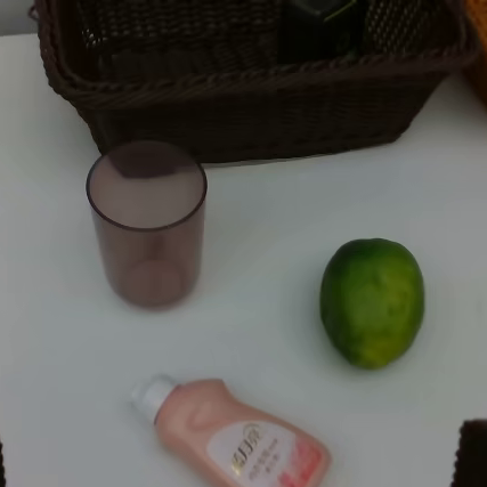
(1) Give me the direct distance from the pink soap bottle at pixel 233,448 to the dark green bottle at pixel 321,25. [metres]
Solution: 0.304 metres
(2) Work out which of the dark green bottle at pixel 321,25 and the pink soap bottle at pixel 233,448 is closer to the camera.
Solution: the pink soap bottle
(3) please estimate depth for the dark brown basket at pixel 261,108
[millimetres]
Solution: 475 millimetres
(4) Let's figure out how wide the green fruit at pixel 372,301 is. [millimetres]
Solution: 63 millimetres
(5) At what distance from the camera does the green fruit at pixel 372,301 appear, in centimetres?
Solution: 40.7 centimetres
